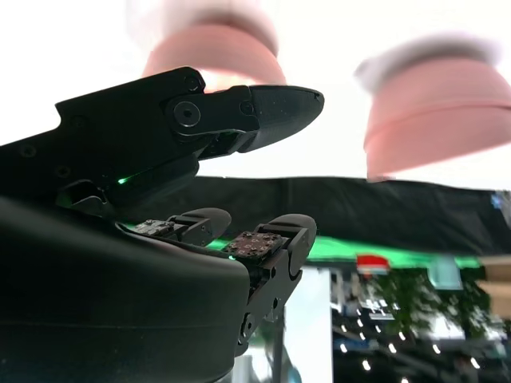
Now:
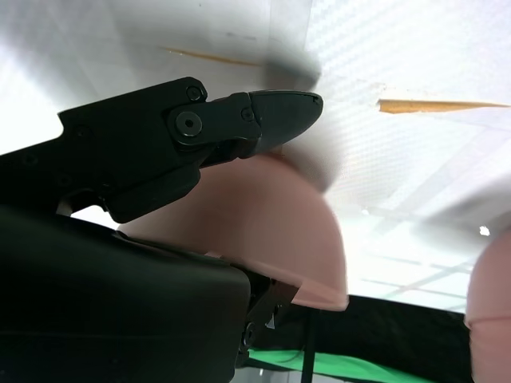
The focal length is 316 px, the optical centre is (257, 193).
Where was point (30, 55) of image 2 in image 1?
out of view
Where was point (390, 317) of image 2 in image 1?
[347, 204]
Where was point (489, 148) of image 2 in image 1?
[362, 19]
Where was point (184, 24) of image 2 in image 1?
out of view
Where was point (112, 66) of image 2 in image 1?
out of view
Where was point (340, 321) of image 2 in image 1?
[307, 212]
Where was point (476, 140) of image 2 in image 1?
[352, 14]
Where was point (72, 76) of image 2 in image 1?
out of view
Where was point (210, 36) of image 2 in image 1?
out of view
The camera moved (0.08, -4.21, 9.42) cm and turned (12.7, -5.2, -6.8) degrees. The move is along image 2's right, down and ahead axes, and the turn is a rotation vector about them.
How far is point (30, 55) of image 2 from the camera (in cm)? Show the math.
Same point in image 1: out of view, so can't triangulate
Depth by eye ≈ 13.2 cm
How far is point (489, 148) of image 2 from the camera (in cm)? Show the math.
Same point in image 1: (362, 19)
Lens distortion: small
With the camera's turn undone = (362, 19) rotated by (-12.7, 5.2, 6.8) degrees = (399, 111)
Shift in x = 399 - 489 = -90 px
Pixels from centre = 399 - 257 = 142 px
Depth = (focal length · move right - pixels from centre · move ahead) / shift = (316 · 0.08 - 142 · 9.42) / (-90) = (25.28 - 1337.64) / (-90) = -1312.36 / (-90) = 14.6 cm
